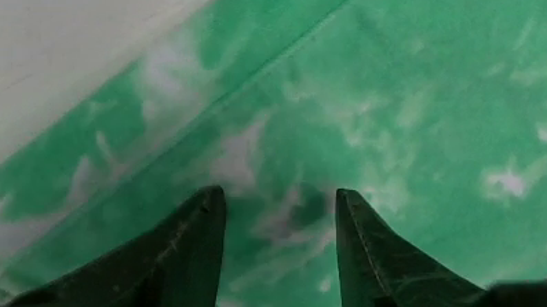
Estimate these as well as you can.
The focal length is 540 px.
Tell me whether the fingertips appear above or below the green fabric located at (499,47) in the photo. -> below
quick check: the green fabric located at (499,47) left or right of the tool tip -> right
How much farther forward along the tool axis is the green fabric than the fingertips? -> 2.7 cm
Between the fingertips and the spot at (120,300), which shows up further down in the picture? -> the spot at (120,300)
